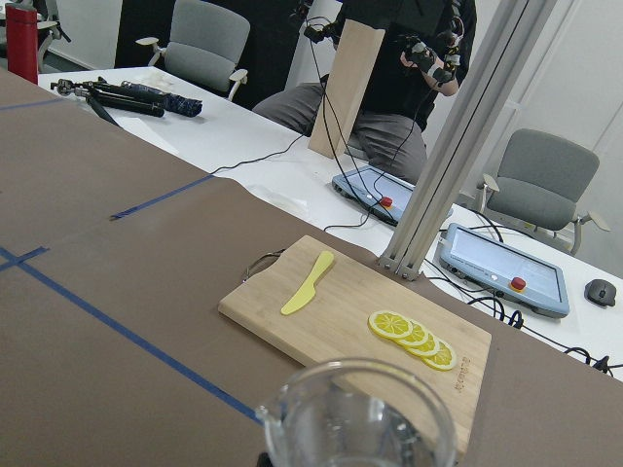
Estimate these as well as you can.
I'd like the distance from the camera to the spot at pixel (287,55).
about 2542 millimeters

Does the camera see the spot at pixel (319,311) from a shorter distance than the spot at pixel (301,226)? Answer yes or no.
yes

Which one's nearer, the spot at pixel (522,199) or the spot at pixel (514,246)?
the spot at pixel (514,246)

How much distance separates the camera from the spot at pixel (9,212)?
about 619 millimeters

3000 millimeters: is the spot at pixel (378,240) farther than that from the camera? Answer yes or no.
no

